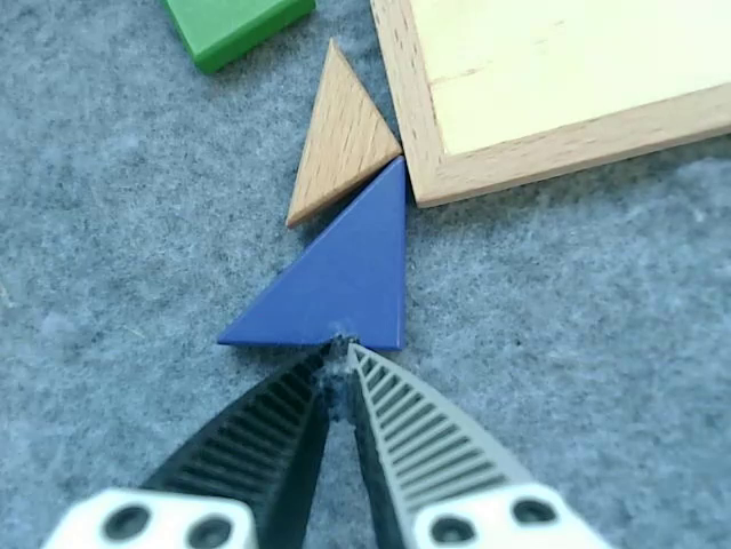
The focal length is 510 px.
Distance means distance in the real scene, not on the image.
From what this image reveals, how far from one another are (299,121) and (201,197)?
1.31 inches

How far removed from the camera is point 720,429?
11.7 centimetres

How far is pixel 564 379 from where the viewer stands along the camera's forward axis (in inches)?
4.82

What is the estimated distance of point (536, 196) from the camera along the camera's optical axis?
0.125 metres

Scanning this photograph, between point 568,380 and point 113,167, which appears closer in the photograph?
point 568,380

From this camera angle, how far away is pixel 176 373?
0.450ft

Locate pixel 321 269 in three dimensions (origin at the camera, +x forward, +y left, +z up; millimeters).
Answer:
(123, 11, 1)

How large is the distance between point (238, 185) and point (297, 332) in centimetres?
4.4

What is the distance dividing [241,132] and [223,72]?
17 mm

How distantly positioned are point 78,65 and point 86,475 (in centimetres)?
11.3

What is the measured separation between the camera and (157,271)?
0.139 meters

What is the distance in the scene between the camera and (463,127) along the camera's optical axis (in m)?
0.126

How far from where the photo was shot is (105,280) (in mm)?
141

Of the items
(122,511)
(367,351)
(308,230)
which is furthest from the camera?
(308,230)

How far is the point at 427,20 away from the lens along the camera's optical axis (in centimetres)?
12.9

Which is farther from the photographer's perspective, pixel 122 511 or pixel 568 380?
pixel 568 380

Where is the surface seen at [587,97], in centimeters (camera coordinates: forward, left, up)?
(12.2, -5.2, 4.1)

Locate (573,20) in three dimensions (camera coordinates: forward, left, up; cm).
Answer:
(12.3, -5.0, 6.0)

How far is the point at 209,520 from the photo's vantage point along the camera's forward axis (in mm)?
71

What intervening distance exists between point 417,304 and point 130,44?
0.107 m

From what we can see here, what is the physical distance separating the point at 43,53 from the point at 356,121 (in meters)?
0.097

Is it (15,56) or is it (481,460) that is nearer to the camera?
(481,460)

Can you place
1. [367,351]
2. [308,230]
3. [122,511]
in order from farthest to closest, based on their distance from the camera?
[308,230], [367,351], [122,511]
